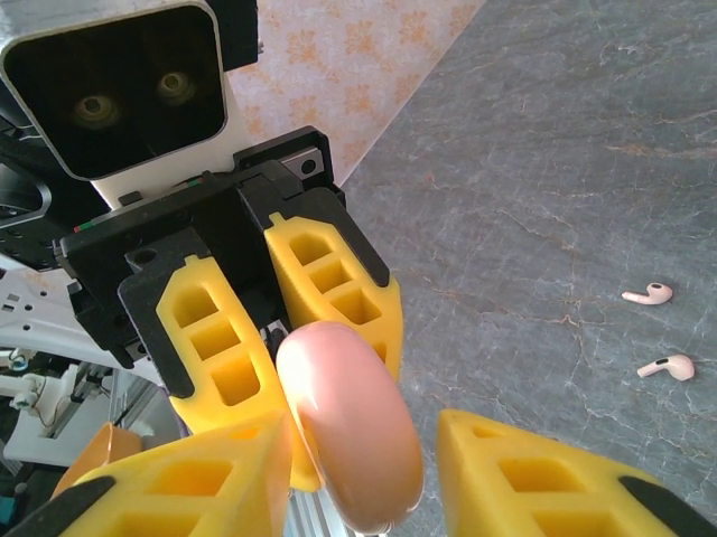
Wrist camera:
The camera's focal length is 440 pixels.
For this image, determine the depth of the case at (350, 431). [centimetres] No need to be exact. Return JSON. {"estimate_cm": 9}
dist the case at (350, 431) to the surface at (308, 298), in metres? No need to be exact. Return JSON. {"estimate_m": 0.04}
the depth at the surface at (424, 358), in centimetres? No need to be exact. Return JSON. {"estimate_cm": 45}
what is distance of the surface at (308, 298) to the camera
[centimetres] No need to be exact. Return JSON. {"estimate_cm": 12}
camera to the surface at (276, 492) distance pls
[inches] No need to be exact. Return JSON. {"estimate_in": 3}
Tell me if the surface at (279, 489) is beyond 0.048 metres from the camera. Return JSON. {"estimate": true}
